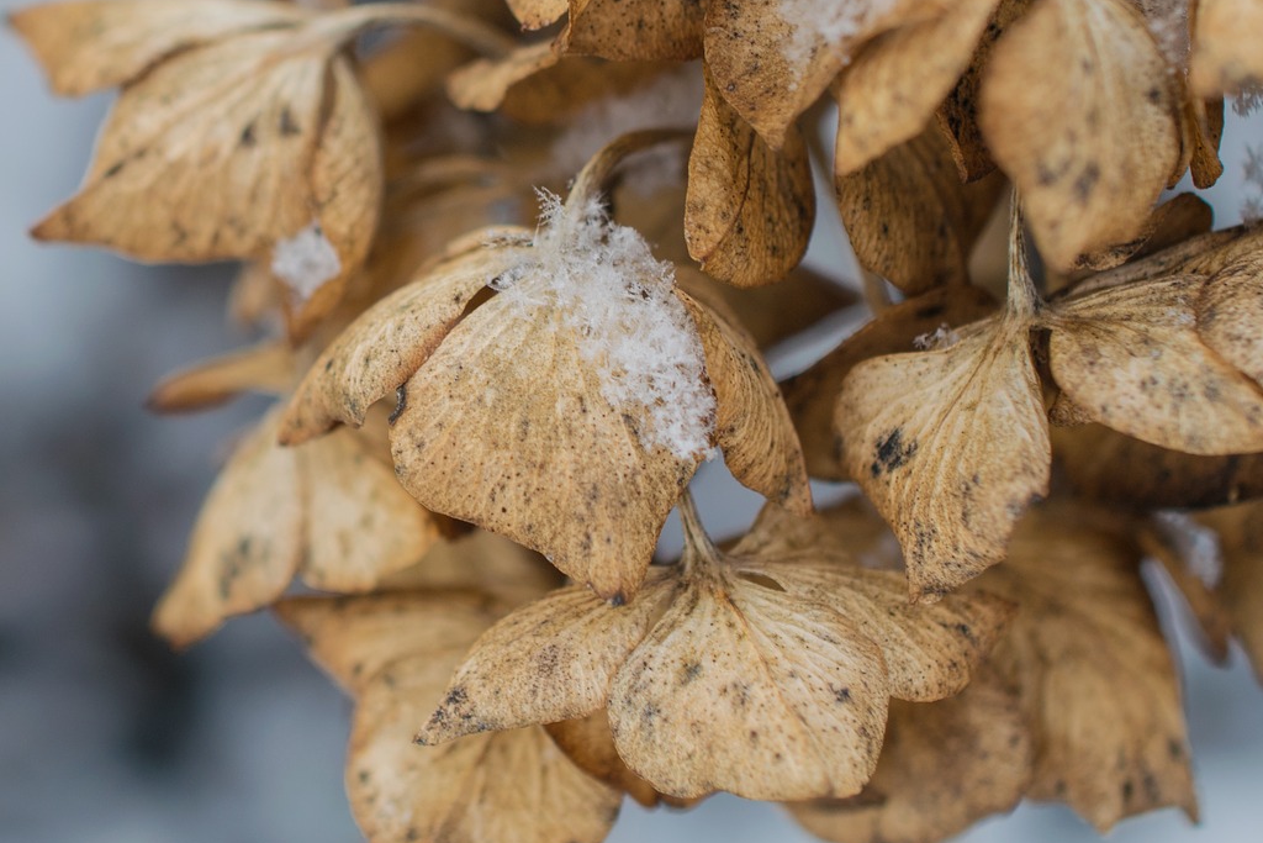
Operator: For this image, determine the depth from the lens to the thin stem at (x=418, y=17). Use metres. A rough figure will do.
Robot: 0.12
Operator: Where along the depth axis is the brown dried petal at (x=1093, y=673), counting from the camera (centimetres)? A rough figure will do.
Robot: 12
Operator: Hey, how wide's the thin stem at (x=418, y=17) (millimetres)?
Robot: 1
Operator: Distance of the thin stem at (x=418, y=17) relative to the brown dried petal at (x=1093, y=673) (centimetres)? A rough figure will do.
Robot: 5
